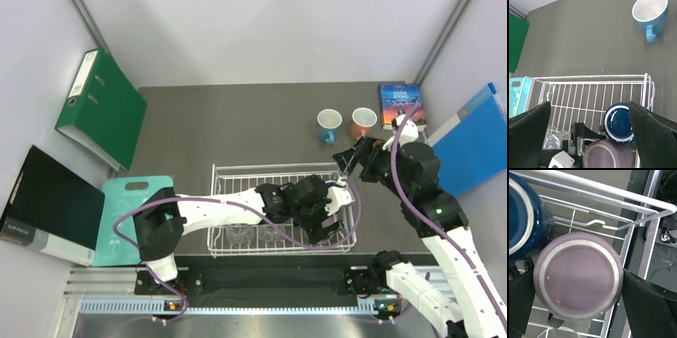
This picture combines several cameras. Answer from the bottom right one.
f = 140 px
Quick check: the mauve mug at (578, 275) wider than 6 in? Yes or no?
no
